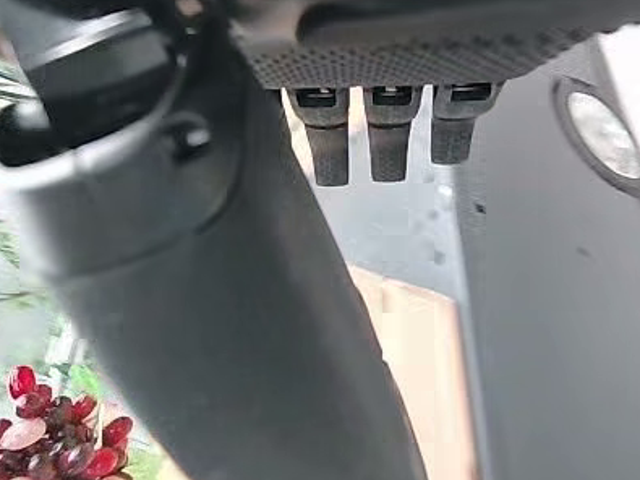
- estimated depth of point (x=456, y=127) (m): 0.146
- point (x=156, y=287) depth estimate (m): 0.061
- closer to camera (point (x=375, y=117) vs point (x=290, y=197)): point (x=290, y=197)
- relative depth point (x=378, y=425) wrt point (x=248, y=224) (m): 0.025
- point (x=404, y=451) depth (m): 0.097
